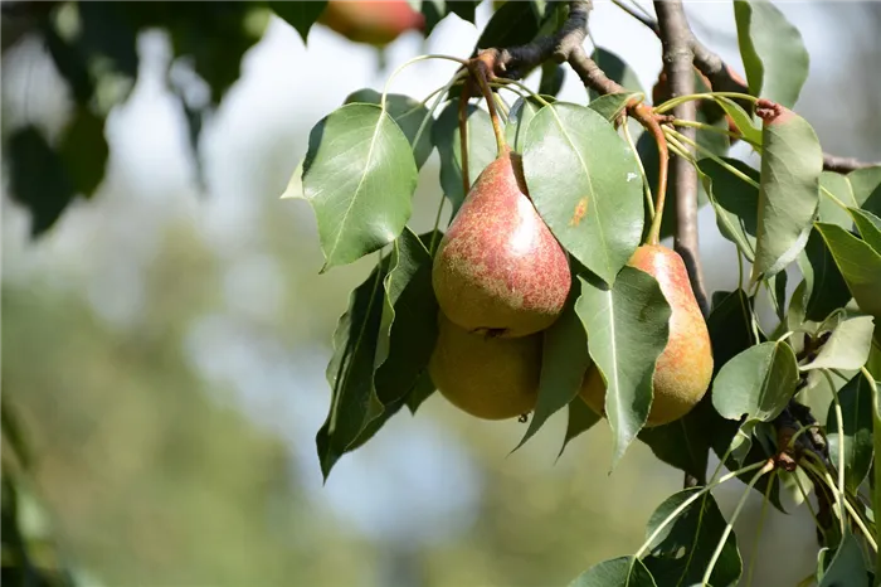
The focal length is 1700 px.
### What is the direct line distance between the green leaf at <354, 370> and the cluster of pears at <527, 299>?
~10.9 centimeters

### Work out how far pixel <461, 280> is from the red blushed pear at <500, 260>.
~1.9 centimeters

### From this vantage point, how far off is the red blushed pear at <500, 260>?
~72.3 centimeters

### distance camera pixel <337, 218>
~73.5 centimeters

